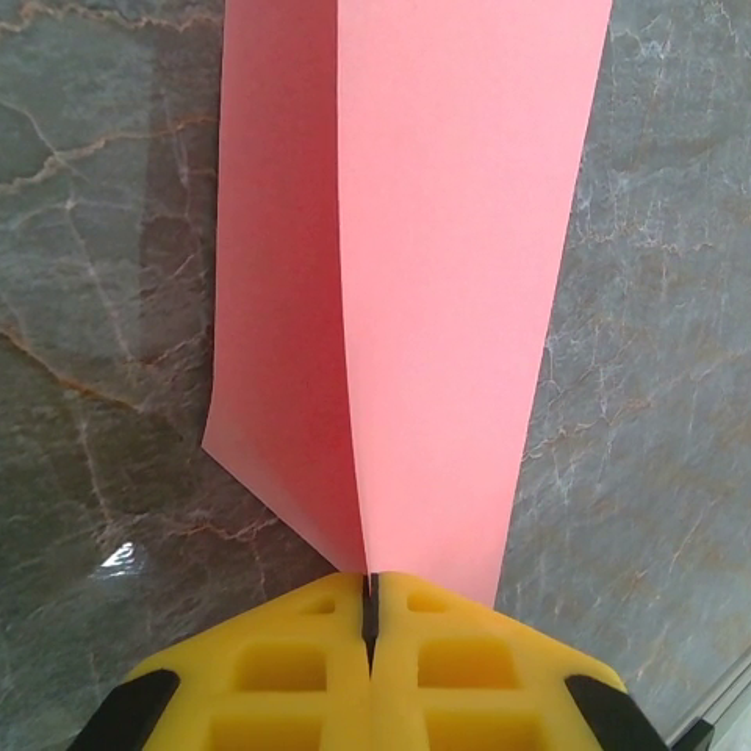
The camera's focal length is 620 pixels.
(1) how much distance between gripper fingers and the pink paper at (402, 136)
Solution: about 3.0 inches
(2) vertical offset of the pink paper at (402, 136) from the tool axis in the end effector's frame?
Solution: up 2.5 inches
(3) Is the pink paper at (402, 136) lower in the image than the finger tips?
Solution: no
